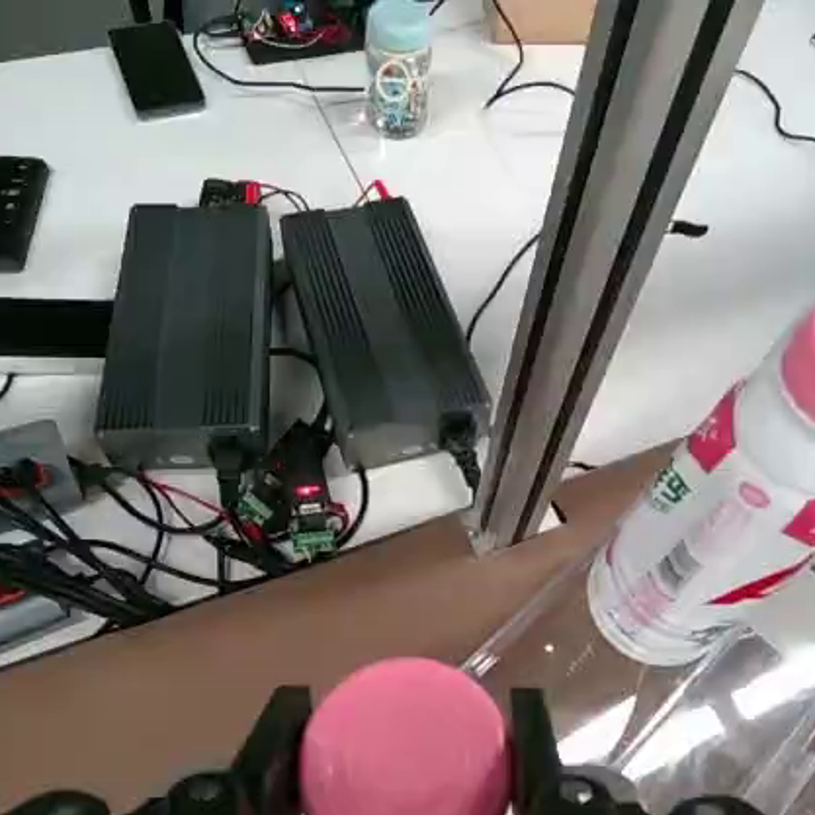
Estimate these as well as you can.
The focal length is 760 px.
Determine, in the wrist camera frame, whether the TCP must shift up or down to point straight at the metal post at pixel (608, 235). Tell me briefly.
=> Move the hand up.
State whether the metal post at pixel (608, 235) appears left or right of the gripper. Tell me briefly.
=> The answer is right.
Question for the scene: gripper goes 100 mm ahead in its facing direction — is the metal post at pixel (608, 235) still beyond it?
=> yes
